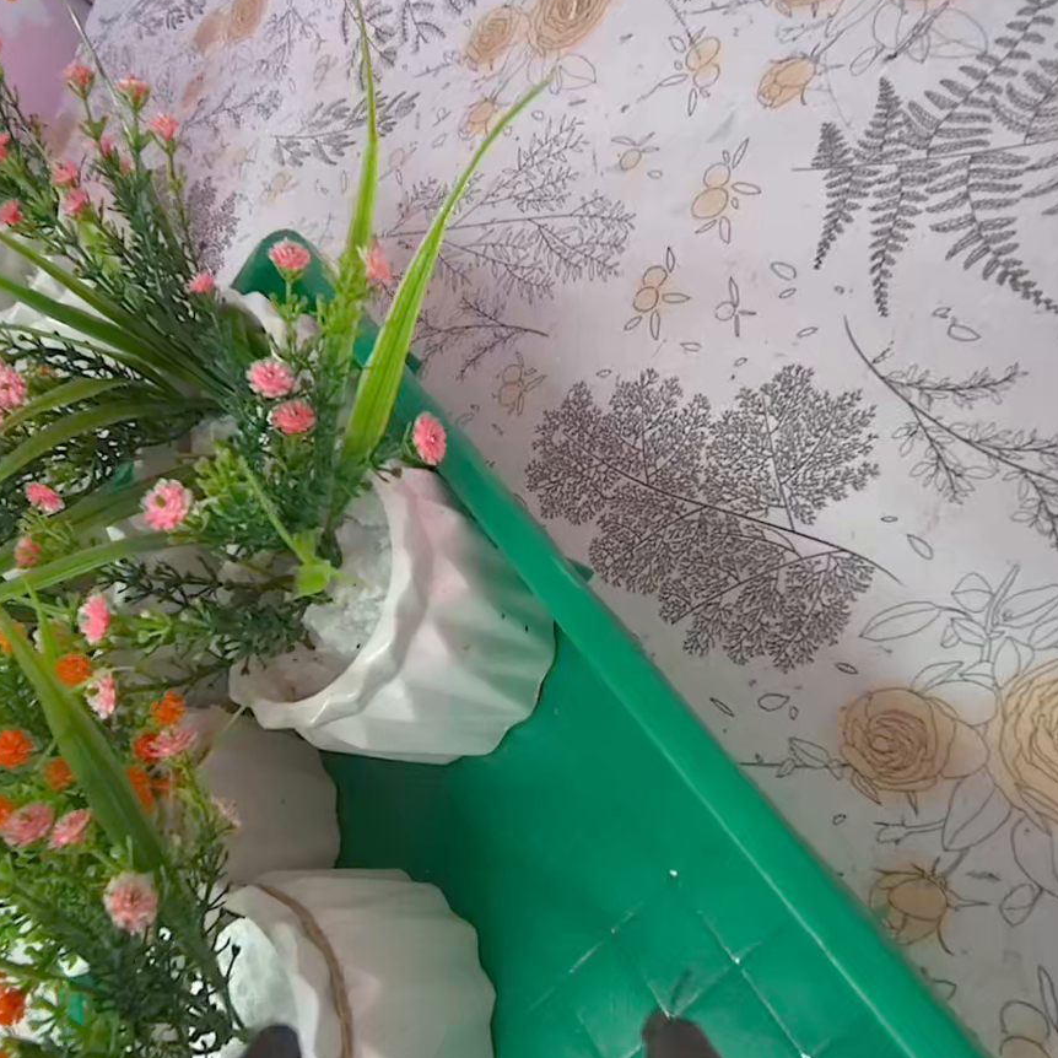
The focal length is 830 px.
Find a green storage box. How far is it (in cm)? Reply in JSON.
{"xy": [635, 885], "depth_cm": 25.7}
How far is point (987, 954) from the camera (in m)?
0.20
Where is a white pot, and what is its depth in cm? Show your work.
Location: (447, 670)
Endpoints: (340, 750), (490, 543)
Size in the image = √((490 − 340)² + (750 − 543)²) = 256 px
Actual size ≈ 7.5 cm
Depth = focal length × actual size / size in the image = 830 × 7.5 / 256 = 24.3 cm
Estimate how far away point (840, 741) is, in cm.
23.3
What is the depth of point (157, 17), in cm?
58.1
